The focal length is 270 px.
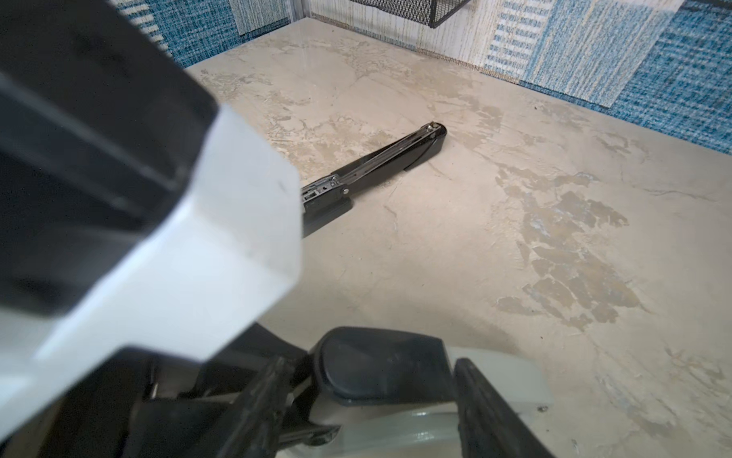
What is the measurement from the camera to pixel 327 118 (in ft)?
1.211

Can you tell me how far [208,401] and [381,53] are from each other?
0.529 meters

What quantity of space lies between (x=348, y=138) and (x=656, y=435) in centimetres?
35.3

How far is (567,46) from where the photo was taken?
38.4cm

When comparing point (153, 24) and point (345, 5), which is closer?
point (153, 24)

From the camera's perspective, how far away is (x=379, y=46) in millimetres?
498

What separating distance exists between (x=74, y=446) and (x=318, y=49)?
1.834 ft

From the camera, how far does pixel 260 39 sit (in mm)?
519

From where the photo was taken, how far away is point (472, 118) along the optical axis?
1.198 ft

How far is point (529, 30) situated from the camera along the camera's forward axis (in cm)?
40.0

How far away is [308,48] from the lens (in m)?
0.495

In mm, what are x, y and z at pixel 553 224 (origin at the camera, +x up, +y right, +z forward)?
(5, 184, 264)

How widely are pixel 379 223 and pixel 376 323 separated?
9.1 centimetres

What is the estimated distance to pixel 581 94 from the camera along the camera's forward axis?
1.330 ft

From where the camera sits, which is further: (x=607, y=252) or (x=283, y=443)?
(x=607, y=252)

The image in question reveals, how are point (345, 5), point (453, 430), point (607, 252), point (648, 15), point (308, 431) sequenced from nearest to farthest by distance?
point (308, 431), point (453, 430), point (607, 252), point (648, 15), point (345, 5)

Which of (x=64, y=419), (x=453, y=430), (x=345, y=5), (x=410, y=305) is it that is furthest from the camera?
(x=345, y=5)

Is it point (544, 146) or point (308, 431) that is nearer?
point (308, 431)

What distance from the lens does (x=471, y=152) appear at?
327mm

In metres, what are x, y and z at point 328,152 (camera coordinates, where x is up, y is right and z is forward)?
(0.086, -0.045, 0.328)

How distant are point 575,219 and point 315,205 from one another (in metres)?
0.255

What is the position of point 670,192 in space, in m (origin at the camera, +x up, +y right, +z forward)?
(0.037, 0.326, 0.286)

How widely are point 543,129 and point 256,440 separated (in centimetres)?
41.8
